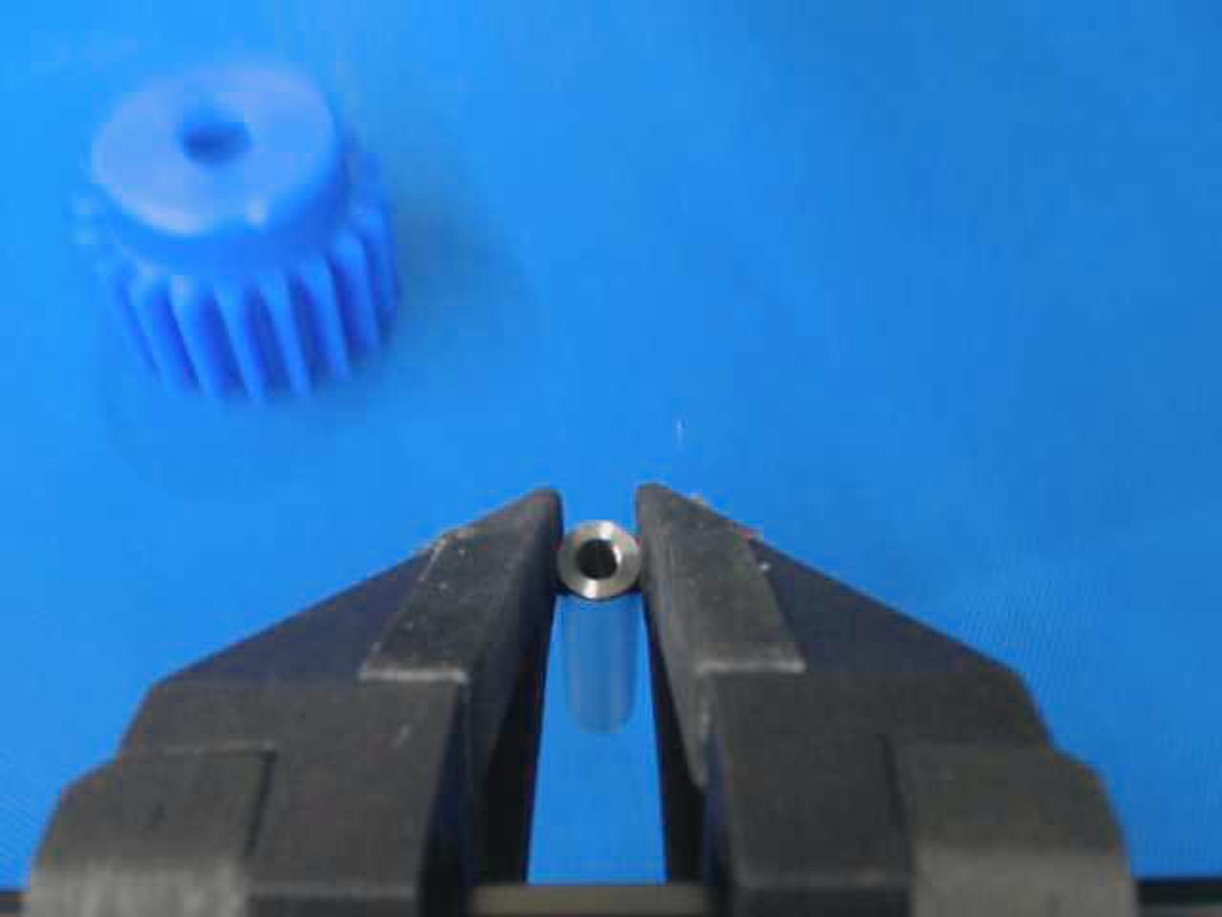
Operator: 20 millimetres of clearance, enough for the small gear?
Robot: No
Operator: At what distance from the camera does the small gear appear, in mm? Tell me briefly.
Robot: 242 millimetres from the camera.
